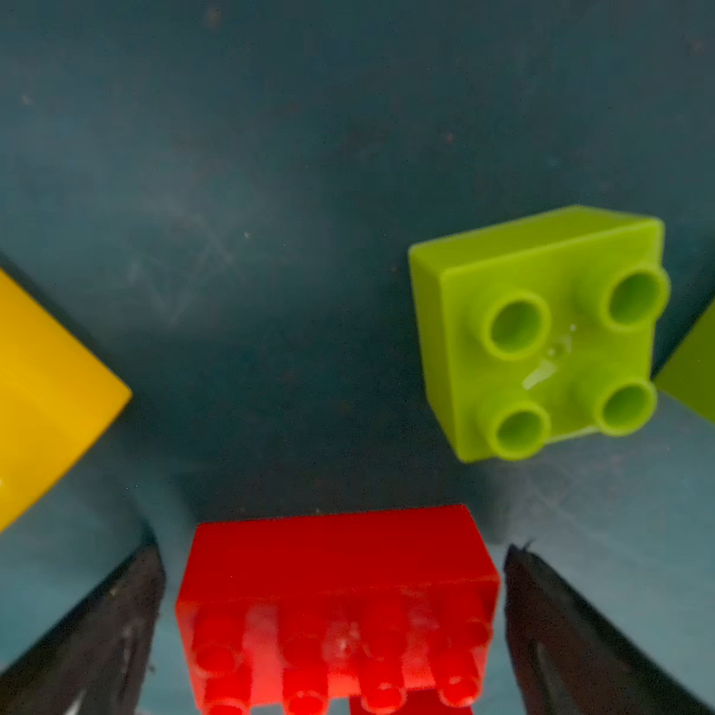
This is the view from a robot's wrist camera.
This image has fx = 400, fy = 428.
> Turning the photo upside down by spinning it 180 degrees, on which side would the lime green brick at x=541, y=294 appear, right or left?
left
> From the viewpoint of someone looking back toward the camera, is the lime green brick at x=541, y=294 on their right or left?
left
